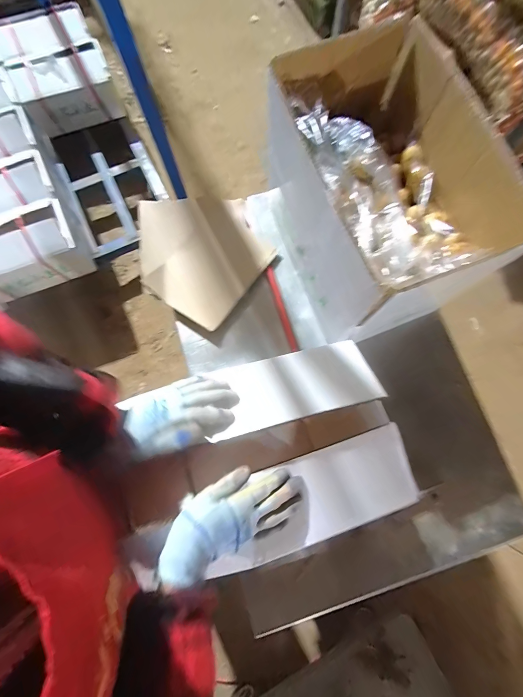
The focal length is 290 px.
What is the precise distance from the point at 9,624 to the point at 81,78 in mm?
2068

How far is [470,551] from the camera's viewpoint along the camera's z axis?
1.734 feet

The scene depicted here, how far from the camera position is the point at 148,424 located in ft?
1.148

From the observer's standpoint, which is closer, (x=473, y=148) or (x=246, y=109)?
(x=473, y=148)

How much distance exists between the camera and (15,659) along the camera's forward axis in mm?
139

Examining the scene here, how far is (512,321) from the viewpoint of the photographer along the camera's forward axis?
1.406m

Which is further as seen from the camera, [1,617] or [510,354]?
[510,354]

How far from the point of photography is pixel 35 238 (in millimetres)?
1176

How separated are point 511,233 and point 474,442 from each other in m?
0.381

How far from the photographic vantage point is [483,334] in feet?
4.631

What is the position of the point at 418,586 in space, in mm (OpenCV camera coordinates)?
(990, 1502, 1708)

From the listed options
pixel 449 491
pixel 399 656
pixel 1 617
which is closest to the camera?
pixel 1 617

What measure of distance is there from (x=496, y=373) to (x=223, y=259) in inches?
55.61

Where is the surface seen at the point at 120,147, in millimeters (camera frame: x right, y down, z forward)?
(-766, -1093, 1666)

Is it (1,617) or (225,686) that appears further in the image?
(225,686)

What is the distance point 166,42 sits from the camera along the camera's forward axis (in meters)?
1.885

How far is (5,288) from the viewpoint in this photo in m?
1.259

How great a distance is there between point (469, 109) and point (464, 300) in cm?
128.2

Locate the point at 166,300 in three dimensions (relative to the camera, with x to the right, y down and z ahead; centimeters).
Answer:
(-21.1, -10.6, 66.6)

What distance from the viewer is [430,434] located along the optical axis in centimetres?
56.0

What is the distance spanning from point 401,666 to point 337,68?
5.432 ft

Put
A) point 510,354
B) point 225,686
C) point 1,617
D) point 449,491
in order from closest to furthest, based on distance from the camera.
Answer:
point 1,617 → point 449,491 → point 225,686 → point 510,354

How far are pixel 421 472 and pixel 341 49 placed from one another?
2.425 feet
